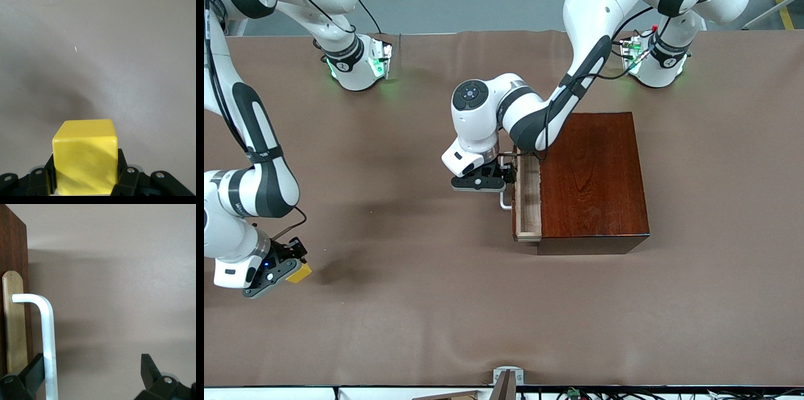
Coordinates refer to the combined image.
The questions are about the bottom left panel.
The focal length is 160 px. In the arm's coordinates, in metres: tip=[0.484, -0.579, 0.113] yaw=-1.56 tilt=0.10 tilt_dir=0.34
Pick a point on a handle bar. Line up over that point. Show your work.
Handle bar: at (49, 339)
Where the gripper would land: (101, 338)
Gap right in the image ≈ -0.037 m
Gap up in the image ≈ 0.032 m
Image right, in the arm's axes = (cos(yaw), sin(yaw)) = (cos(-1.56), sin(-1.56)) = (0.011, -1.000)
Image up, in the arm's axes = (-sin(yaw), cos(yaw)) = (1.000, 0.011)
Move = gap right * image right + gap up * image up = -0.037 * (0.011, -1.000) + 0.032 * (1.000, 0.011) = (0.032, 0.037) m
New position = tip + move = (0.484, -0.579) + (0.032, 0.037) = (0.516, -0.542) m
Length of the move = sqrt(0.032^2 + 0.037^2) = 0.049 m
Lined up already (within 0.02 m)? 0.049 >= 0.02, so no
